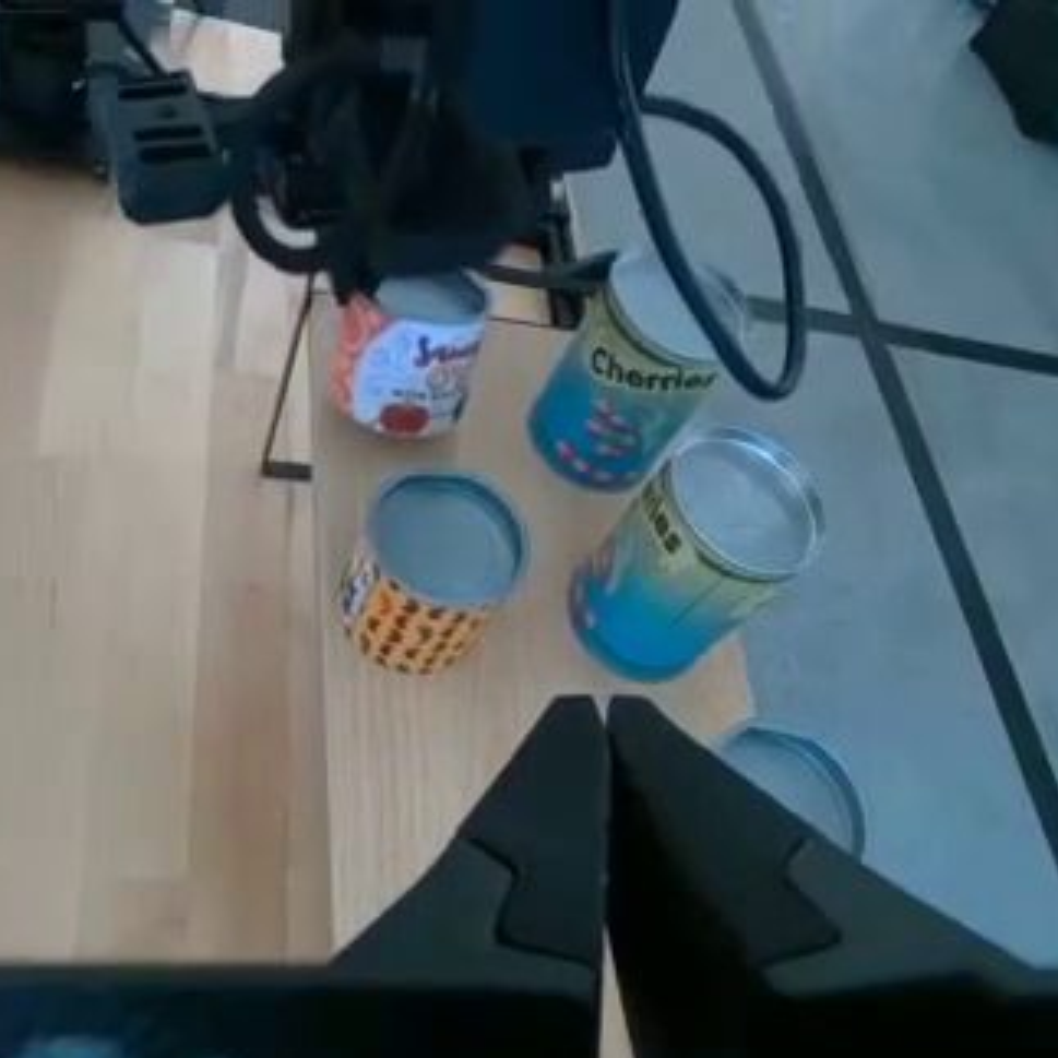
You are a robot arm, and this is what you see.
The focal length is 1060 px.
Could you tell me the width of the blue-green can seen at 699,548?
A. 126 millimetres
B. 62 millimetres
C. 253 millimetres
Answer: B. 62 millimetres
What's the biggest dimension of the blue-green can seen at 699,548?
A. 117 millimetres
B. 248 millimetres
C. 55 millimetres
D. 530 millimetres
Answer: A. 117 millimetres
between the yellow-orange can seen at 430,565 and the blue can seen at 620,388 which is further from camera
A. the blue can
B. the yellow-orange can
Answer: A. the blue can
Quick one: depth of the blue-green can seen at 699,548?
A. 180 millimetres
B. 394 millimetres
C. 267 millimetres
Answer: B. 394 millimetres
